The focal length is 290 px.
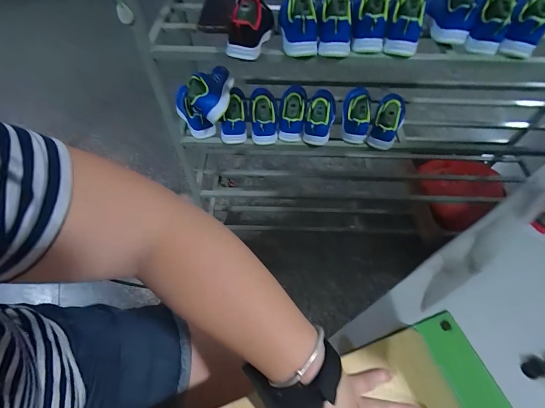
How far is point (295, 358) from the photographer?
0.242 m

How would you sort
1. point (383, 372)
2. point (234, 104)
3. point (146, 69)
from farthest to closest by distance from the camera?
point (234, 104) > point (146, 69) > point (383, 372)

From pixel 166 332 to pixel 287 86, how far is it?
2.484 ft

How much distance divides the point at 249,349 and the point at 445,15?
0.701 metres

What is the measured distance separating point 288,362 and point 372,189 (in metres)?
1.173

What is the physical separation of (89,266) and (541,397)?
0.362 m

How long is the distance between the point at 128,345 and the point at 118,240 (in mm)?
247

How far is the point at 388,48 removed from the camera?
1.734 ft

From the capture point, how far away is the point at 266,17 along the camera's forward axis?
0.538 m

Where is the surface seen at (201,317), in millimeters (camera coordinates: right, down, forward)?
(-60, 96, 241)

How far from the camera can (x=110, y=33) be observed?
1.795 ft

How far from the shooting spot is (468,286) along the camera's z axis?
263 mm

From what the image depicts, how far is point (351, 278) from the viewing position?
1106mm

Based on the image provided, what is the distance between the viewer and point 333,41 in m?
0.512

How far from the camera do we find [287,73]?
2.699 ft

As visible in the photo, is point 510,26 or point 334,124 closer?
point 510,26

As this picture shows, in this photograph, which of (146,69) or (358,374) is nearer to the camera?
(358,374)

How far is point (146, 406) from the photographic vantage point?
1.224 ft

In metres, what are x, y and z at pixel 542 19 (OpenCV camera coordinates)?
(0.469, -0.321, 0.498)

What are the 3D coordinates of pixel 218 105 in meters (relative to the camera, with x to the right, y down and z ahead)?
(-0.122, -0.223, 0.651)

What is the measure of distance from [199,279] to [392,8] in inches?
22.84

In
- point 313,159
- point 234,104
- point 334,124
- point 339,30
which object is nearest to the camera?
point 339,30

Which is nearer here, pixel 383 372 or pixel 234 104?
pixel 383 372
